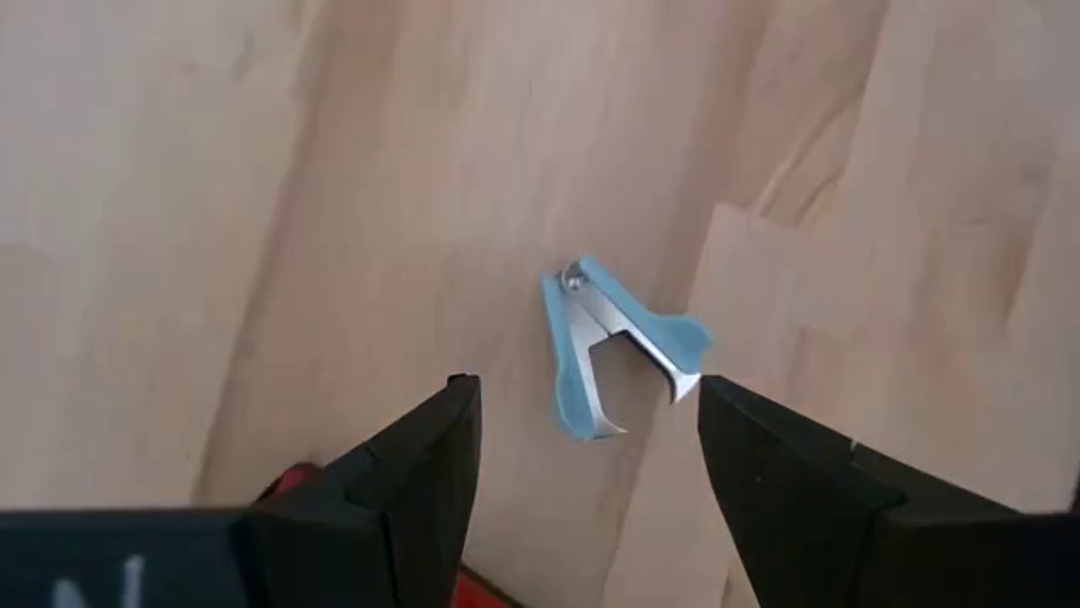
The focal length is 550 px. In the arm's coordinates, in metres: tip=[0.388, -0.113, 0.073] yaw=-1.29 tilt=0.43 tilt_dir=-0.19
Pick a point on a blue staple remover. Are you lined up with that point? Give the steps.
Blue staple remover: pixel (594, 308)
Spot straight below the gripper: (529, 373)
Offset right in the picture ~ 0.019 m
Offset up in the picture ~ 0.022 m
Picture right, in the arm's axes = (cos(yaw), sin(yaw)) = (cos(-1.29), sin(-1.29)) = (0.277, -0.961)
Picture up, in the arm's axes = (-sin(yaw), cos(yaw)) = (0.961, 0.277)
Move = offset right * picture right + offset up * picture up = 0.019 * (0.277, -0.961) + 0.022 * (0.961, 0.277) = (0.026, -0.012) m
New position = tip + move = (0.388, -0.113) + (0.026, -0.012) = (0.414, -0.125) m
Distance to move = sqrt(0.026**2 + (-0.012)**2) = 0.029 m
Lined up (within 0.02 m)? 0.029 >= 0.02, so no
